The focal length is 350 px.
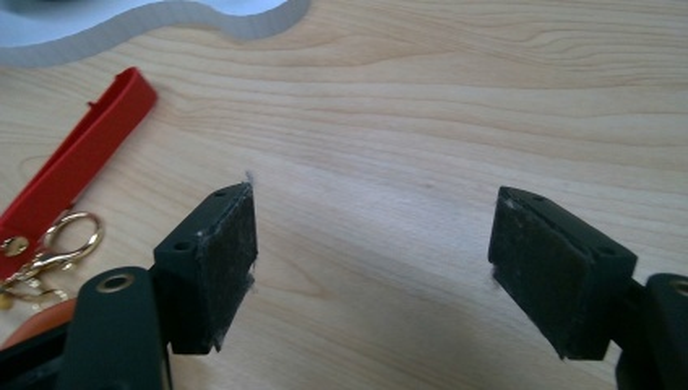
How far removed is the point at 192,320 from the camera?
70 millimetres

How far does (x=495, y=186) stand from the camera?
141mm

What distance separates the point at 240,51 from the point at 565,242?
0.184 m

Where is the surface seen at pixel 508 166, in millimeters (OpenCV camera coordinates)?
(68, -11, 144)

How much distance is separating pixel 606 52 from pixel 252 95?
0.171m

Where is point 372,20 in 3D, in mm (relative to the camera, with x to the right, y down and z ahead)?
(16, -96, 193)

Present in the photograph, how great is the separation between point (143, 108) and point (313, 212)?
10.8 centimetres

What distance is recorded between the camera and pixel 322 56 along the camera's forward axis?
186mm

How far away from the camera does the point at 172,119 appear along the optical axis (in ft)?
0.587

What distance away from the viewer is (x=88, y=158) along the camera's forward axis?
0.158 m

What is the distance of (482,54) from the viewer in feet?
0.567

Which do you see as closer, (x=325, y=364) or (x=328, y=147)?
(x=325, y=364)

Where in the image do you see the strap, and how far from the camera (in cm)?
(78, 158), 15.4 cm

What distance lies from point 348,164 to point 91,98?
0.153m

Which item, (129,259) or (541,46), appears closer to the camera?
(129,259)

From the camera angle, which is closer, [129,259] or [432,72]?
[129,259]

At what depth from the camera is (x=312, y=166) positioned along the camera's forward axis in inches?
6.11

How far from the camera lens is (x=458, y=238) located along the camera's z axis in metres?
0.133
